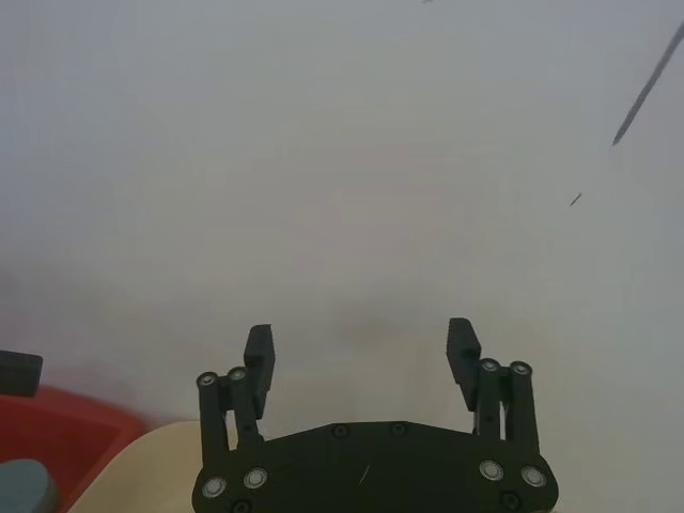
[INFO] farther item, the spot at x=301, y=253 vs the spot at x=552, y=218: the spot at x=301, y=253
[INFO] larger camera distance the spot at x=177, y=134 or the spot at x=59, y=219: the spot at x=59, y=219
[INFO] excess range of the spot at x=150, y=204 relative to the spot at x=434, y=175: 4 cm
